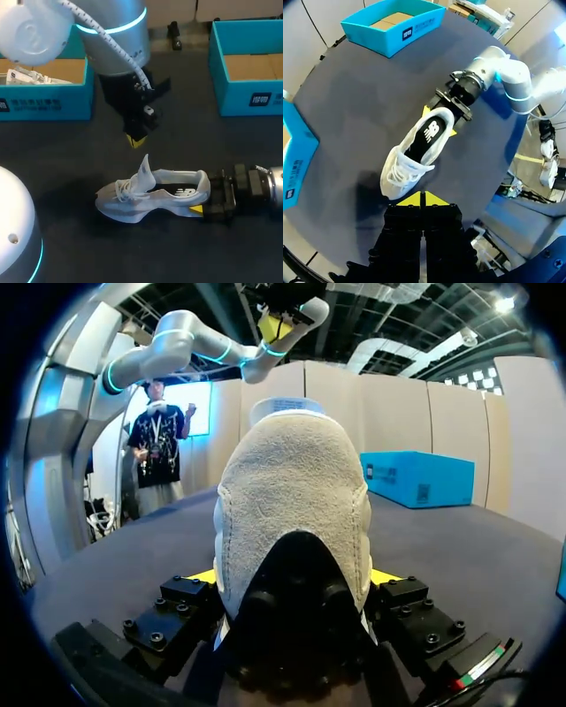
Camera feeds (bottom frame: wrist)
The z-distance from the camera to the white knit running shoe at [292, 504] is 0.078 m.
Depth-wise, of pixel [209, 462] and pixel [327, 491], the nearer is pixel [327, 491].
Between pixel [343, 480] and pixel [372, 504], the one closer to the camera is pixel [343, 480].
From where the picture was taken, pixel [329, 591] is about 0.062 m away.
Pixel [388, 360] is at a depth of 3.649 m.
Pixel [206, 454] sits 1.890 m from the camera.
